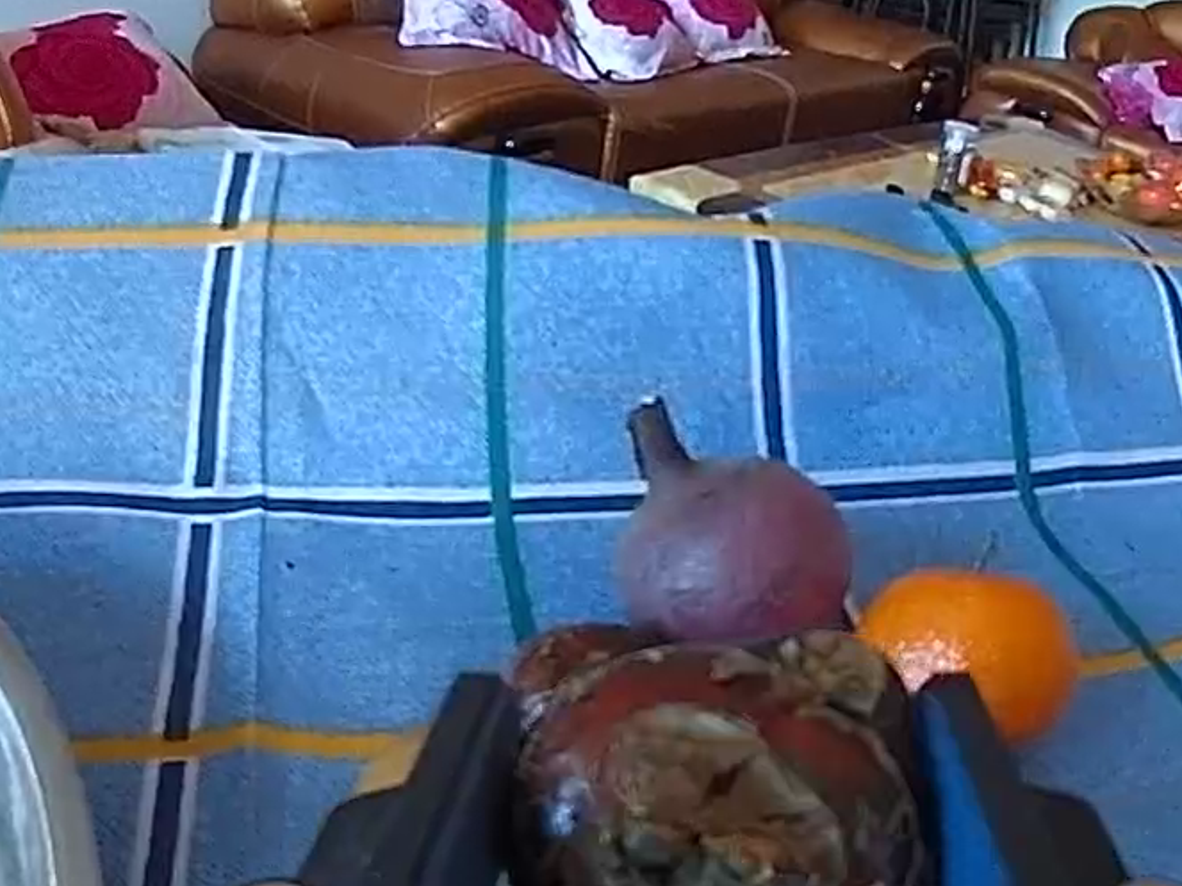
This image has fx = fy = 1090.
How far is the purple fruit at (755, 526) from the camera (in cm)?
22.9
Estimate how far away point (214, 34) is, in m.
2.252
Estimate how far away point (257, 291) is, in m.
0.279
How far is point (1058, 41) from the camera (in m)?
3.945
